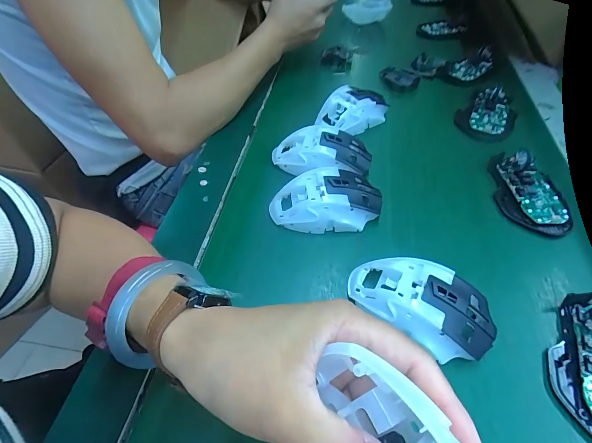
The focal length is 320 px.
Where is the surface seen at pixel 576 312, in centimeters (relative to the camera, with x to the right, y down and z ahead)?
(23.5, 7.6, 27.0)

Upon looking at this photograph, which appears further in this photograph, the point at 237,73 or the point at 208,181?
the point at 237,73

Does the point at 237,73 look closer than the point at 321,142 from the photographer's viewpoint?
No

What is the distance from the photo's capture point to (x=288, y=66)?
0.541m

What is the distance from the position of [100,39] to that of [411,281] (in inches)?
14.93

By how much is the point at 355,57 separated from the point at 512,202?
36.8 cm

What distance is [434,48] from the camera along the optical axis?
0.645 m

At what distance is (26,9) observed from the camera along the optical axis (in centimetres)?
32.7

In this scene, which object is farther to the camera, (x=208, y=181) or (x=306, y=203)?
(x=208, y=181)

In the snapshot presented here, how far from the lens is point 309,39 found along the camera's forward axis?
50.9 cm

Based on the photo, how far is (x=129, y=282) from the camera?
19.3 centimetres

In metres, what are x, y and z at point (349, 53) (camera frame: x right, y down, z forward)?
(0.092, -0.287, 0.549)

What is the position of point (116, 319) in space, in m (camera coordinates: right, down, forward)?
(-0.106, 0.058, 0.190)

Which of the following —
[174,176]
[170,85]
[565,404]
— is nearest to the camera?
[565,404]

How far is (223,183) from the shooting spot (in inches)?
14.58

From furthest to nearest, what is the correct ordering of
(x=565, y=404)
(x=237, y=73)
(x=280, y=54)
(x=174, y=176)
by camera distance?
(x=174, y=176) > (x=280, y=54) > (x=237, y=73) > (x=565, y=404)

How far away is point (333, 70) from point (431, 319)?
459 mm

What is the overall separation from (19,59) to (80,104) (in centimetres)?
7.8

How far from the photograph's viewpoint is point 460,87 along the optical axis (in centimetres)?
50.7

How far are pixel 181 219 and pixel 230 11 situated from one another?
0.588 m

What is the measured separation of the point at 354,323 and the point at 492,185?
31.7 cm

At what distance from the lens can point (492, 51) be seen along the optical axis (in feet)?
1.772

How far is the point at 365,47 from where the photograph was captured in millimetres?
625
